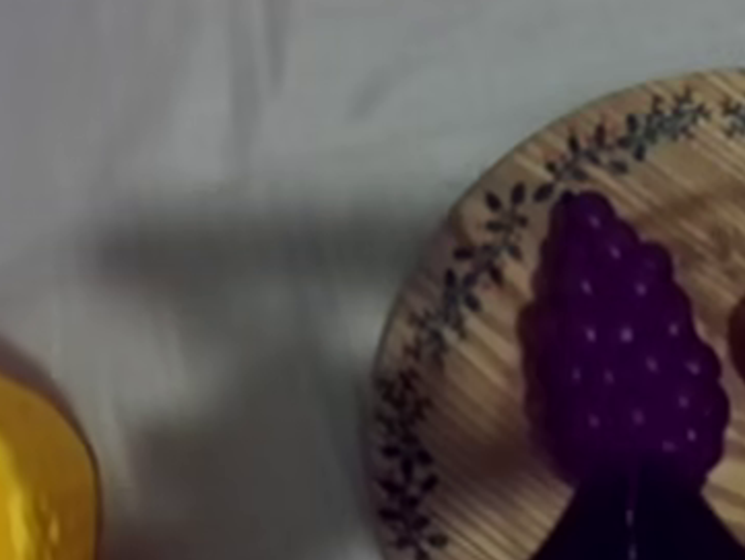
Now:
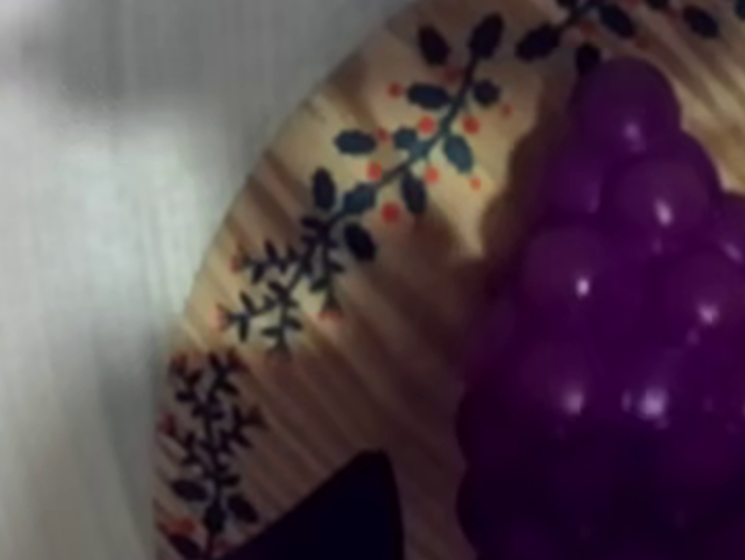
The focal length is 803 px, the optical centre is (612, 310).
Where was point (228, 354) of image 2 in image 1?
[409, 370]
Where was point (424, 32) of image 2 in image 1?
[488, 195]
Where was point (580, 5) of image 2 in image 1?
[559, 170]
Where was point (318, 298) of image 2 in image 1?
[455, 333]
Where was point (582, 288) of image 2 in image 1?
[584, 290]
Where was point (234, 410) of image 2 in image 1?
[414, 399]
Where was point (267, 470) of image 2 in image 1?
[435, 430]
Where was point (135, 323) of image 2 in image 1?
[347, 369]
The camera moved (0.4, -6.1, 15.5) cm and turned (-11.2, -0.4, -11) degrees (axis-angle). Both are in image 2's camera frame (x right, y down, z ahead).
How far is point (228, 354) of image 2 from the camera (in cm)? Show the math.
Same point in image 1: (409, 370)
Lens distortion: too large to triangulate
Estimated depth: about 15.1 cm
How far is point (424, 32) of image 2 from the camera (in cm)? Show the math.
Same point in image 1: (488, 195)
Lens distortion: too large to triangulate
Estimated depth: about 14.5 cm
